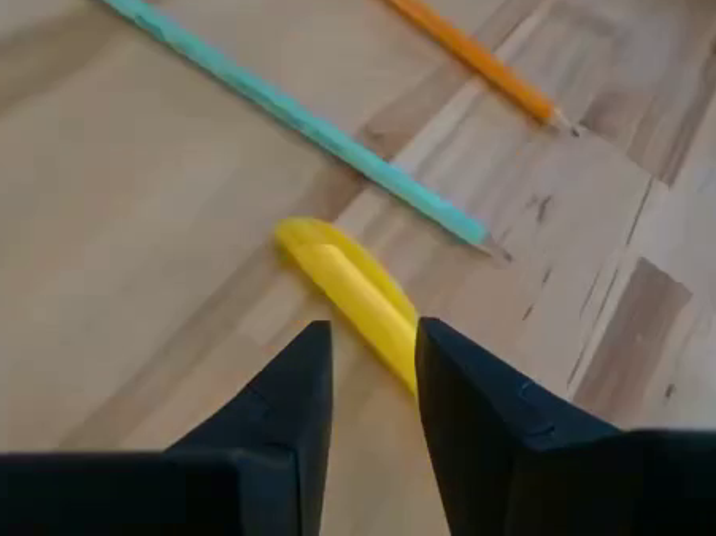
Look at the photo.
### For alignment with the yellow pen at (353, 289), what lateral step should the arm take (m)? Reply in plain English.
The lateral shift required before the jaws line up with the yellow pen at (353, 289) is 0.002m left.

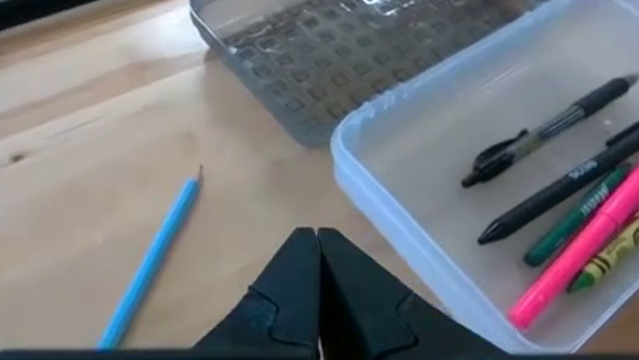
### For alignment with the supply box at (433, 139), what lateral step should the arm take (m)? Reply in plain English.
The lateral shift required before the jaws line up with the supply box at (433, 139) is 0.077m right.

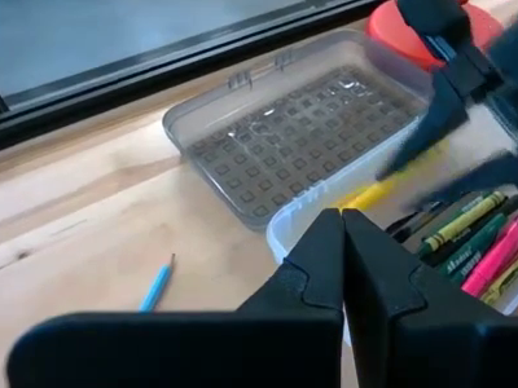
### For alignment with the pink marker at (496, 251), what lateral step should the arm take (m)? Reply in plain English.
The lateral shift required before the jaws line up with the pink marker at (496, 251) is 0.116m right.

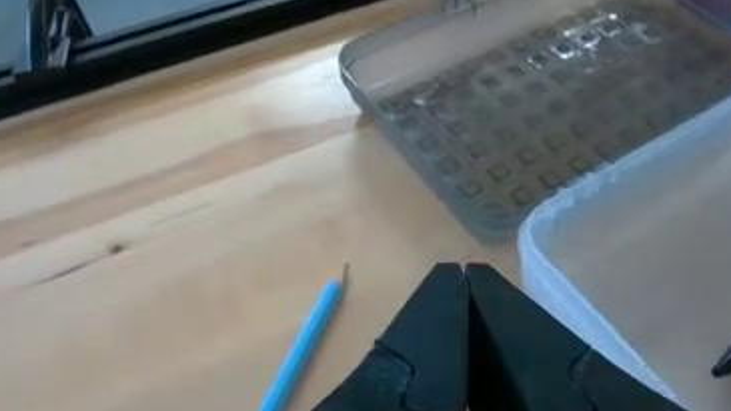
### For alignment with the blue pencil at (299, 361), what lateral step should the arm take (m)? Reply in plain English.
The lateral shift required before the jaws line up with the blue pencil at (299, 361) is 0.052m left.

